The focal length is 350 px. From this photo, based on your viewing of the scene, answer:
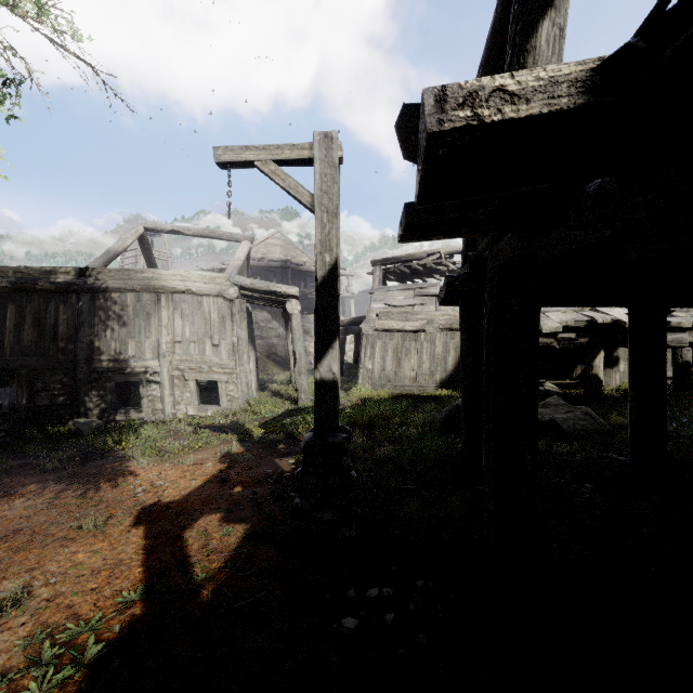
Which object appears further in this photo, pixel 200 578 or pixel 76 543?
pixel 76 543

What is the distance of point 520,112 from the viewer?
0.94 m

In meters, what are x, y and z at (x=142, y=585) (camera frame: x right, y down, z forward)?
(-1.97, 2.31, 3.35)

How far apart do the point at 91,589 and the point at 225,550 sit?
1.28 meters

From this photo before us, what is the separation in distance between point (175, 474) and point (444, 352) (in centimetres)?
1015

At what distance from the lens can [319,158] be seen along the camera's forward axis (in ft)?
13.4

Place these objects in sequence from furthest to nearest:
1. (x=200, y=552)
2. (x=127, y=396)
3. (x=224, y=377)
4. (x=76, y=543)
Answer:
(x=127, y=396)
(x=224, y=377)
(x=76, y=543)
(x=200, y=552)

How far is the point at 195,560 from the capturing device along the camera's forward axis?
12.7 feet

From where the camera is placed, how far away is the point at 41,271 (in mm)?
11047

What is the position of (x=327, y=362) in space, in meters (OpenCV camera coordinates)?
(-0.22, 0.19, 4.09)

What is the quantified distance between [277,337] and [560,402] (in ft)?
77.1

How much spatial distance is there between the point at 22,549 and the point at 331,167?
19.6ft

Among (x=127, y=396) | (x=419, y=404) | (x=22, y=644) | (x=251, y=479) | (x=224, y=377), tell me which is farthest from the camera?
(x=127, y=396)

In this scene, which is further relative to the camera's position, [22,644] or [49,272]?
[49,272]

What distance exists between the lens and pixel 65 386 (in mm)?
10984

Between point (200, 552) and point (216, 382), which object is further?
point (216, 382)

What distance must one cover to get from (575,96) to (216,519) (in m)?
5.49

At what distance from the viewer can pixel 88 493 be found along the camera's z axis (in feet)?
19.5

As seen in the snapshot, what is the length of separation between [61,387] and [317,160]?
1161cm

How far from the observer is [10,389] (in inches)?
621

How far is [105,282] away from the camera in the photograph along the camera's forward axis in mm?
11367

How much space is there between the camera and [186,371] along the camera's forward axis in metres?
11.8

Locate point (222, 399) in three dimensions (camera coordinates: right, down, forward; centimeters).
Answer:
(-428, 181, 1195)
